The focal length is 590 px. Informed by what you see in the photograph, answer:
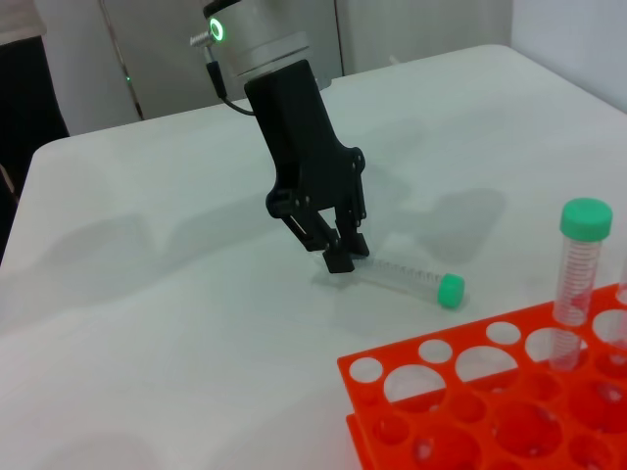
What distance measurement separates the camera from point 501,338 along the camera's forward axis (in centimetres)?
30.8

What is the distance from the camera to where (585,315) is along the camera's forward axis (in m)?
0.293

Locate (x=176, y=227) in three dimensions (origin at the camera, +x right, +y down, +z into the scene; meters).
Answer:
(-0.129, -0.008, 0.534)

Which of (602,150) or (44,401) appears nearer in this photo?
(44,401)

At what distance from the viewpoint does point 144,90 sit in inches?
72.07

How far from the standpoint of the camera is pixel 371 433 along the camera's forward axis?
262mm

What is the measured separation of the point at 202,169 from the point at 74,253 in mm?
156

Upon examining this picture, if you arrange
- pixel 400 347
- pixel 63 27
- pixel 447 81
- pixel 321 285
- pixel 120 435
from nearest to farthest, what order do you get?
pixel 400 347, pixel 120 435, pixel 321 285, pixel 447 81, pixel 63 27

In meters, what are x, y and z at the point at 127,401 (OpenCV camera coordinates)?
(-0.123, 0.106, 0.381)

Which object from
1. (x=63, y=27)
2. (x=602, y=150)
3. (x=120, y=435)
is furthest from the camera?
(x=63, y=27)

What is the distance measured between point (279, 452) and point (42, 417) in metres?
0.158

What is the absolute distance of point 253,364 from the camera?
0.395m

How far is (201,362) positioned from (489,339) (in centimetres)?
19.8

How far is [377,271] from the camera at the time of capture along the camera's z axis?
0.453m

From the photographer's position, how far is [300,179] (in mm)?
383

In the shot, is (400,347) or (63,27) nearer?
(400,347)

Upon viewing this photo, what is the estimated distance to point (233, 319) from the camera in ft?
1.416

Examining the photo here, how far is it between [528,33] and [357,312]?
0.498m

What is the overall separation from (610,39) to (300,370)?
46.8cm

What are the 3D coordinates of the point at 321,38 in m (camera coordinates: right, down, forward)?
(0.005, -0.590, 1.775)

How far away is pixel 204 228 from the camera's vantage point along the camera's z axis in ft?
1.734

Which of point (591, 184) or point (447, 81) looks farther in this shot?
point (447, 81)

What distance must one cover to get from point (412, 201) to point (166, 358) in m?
0.252
